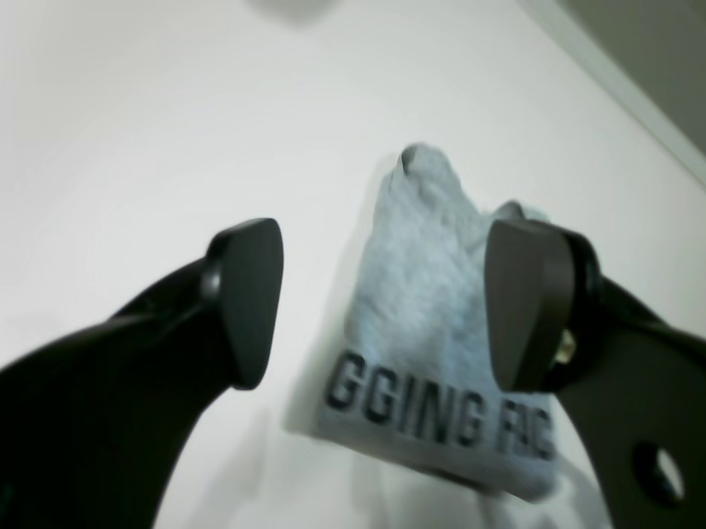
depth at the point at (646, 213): 18.0 in
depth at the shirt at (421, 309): 10.0 in
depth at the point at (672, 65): 18.5 in
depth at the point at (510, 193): 14.6 in
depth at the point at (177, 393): 2.9 in
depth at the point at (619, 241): 16.7 in
